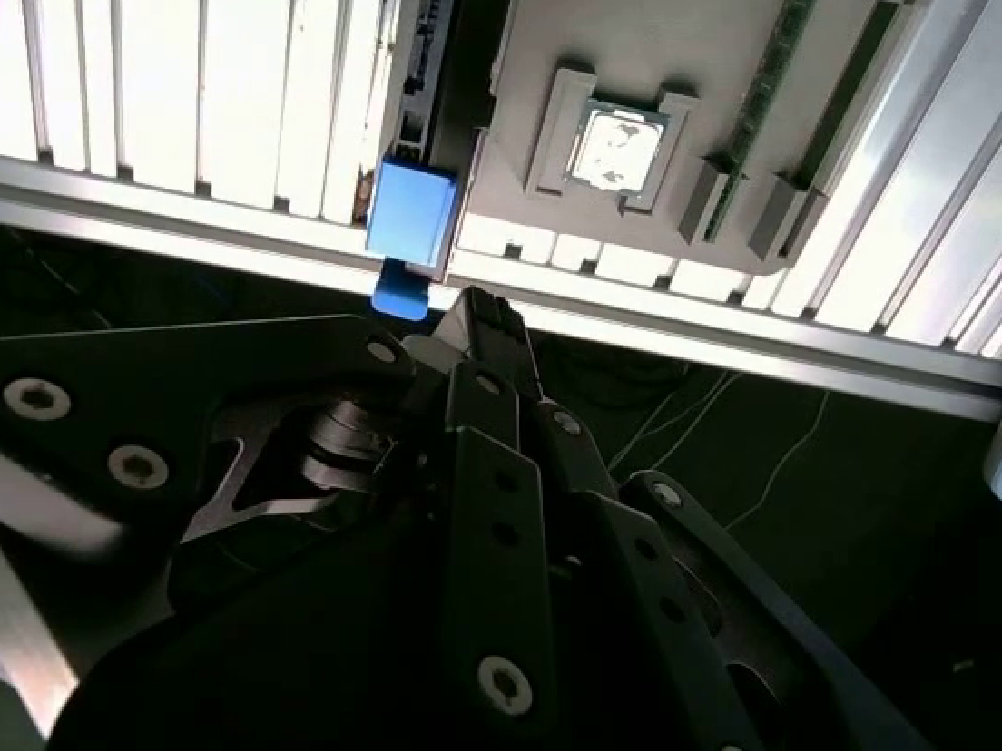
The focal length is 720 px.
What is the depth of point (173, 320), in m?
1.344
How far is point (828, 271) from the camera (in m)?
0.362
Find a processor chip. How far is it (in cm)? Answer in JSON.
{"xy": [618, 138], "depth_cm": 31.5}
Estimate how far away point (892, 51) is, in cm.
30.2
